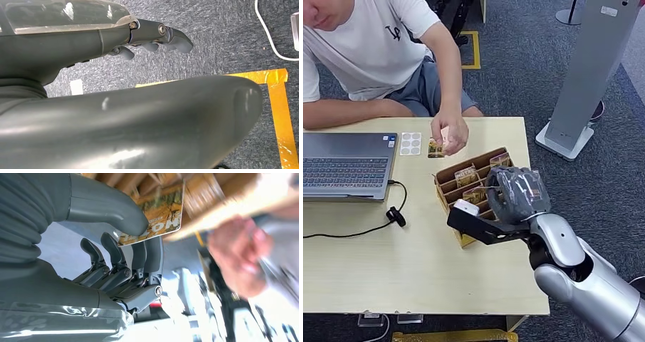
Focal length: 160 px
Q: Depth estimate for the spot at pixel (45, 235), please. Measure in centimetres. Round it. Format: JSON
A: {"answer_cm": 135}
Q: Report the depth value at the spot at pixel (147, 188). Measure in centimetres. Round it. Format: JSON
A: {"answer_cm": 24}
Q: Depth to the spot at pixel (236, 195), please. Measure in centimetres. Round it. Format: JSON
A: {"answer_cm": 22}
